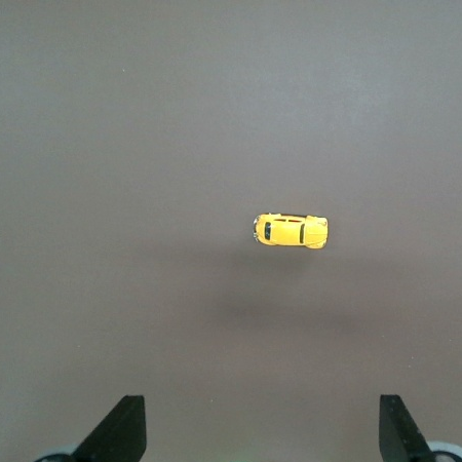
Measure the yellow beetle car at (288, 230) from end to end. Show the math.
Physical span ≈ 10.8 cm
Edge pixels: (253, 228), (327, 233)
Span in the image = sqrt((327 - 253)^2 + (233 - 228)^2) = 74 px
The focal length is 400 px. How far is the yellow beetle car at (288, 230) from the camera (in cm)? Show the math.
Depth = focal length * physical span / span in the image = 400 * 10.8 / 74 = 58.4 cm
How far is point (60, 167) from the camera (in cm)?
60.0
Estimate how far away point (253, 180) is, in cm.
59.1
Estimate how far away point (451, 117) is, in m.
0.56
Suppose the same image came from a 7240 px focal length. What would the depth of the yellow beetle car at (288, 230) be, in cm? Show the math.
Depth = focal length * physical span / span in the image = 7240 * 10.8 / 74 = 1056.6 cm
